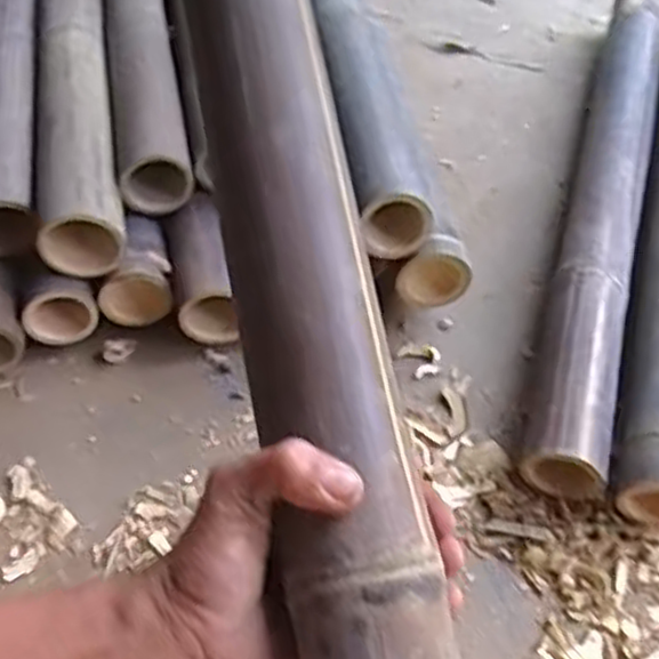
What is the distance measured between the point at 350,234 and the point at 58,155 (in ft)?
1.374

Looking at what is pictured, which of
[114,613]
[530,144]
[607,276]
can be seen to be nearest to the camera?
[114,613]

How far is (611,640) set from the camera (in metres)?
0.544

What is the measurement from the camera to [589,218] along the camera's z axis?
27.41 inches

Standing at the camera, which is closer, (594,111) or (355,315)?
(355,315)

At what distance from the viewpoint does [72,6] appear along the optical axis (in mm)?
839

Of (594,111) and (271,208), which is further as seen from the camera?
(594,111)

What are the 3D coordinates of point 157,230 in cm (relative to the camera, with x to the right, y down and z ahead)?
(-14.6, -8.4, 72.8)

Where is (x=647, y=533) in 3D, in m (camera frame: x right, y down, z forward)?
(0.217, 0.140, 0.578)

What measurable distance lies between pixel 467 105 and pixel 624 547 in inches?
19.28

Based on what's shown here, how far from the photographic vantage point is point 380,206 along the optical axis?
0.623 m

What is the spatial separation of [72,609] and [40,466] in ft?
1.182

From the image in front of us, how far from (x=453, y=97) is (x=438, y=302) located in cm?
30.2

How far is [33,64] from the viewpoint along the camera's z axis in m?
0.782

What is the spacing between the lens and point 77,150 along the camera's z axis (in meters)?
0.686

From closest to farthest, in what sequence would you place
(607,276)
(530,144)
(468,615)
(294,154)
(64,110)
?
(294,154)
(468,615)
(607,276)
(64,110)
(530,144)

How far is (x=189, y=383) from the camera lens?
0.693m

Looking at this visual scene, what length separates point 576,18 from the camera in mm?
977

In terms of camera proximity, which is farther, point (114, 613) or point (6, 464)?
point (6, 464)

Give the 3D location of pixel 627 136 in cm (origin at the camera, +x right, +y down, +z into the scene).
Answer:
(26.2, -16.9, 74.6)

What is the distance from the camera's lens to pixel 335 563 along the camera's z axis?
0.307m

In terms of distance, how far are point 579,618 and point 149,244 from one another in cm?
43.9

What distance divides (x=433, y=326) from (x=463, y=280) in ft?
0.173
